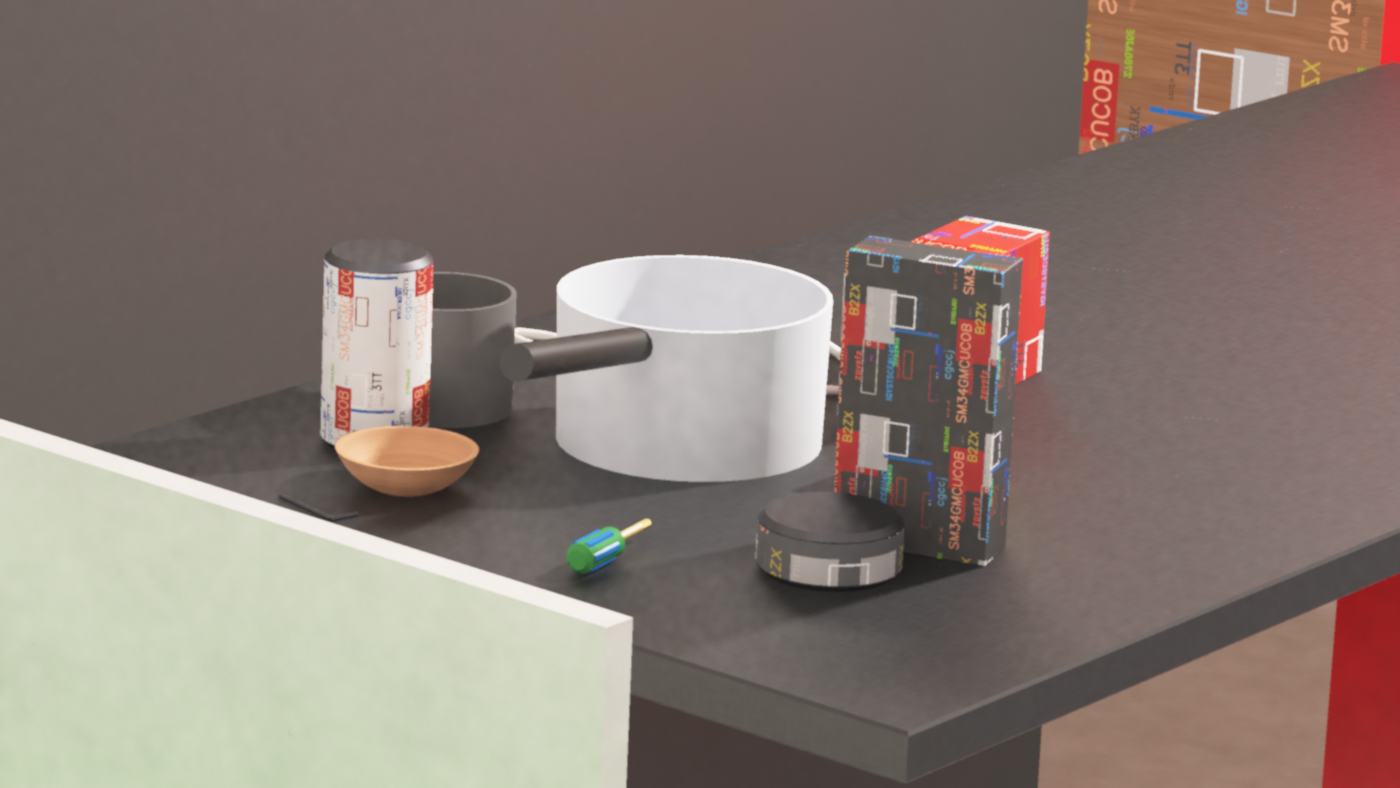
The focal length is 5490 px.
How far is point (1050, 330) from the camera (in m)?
3.67
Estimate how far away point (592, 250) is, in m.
4.21
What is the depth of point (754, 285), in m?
3.45
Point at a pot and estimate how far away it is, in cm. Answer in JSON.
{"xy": [686, 378], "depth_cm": 330.8}
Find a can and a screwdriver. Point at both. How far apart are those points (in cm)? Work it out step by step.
Can: pixel (829, 541), depth ≈ 313.3 cm
Screwdriver: pixel (600, 547), depth ≈ 315.7 cm
Gap across the image ≈ 13.1 cm
Depth gap = 315.7 - 313.3 = 2.4 cm
Straight-line distance = √(gap across the image² + depth gap²) = √(13.1² + 2.4²) = 13.3 cm
